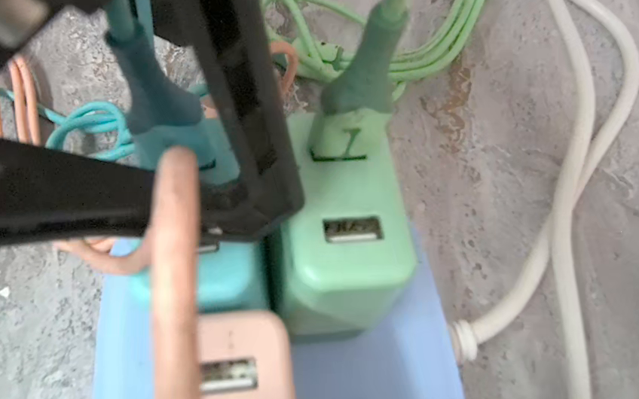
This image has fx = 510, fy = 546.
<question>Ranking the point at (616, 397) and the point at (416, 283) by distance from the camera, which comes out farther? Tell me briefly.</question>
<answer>The point at (616, 397), it's more distant.</answer>
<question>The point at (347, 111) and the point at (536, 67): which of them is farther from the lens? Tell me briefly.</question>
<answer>I'd go with the point at (536, 67).</answer>
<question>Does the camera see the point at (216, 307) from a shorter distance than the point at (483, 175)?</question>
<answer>yes</answer>
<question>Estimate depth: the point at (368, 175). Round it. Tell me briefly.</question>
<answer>Looks like 4 inches.</answer>
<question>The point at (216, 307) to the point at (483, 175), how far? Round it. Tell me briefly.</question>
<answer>About 5 inches, straight-line.</answer>
